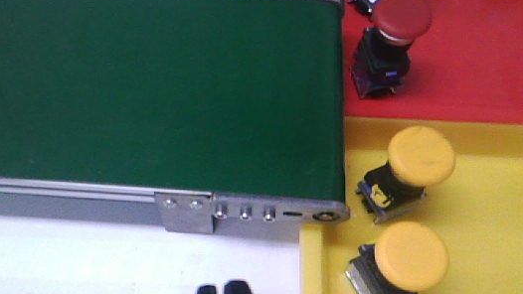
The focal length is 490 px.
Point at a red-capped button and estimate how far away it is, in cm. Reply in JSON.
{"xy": [402, 15], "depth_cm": 32.4}
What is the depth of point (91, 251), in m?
0.34
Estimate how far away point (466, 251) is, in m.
0.34
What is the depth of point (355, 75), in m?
0.39
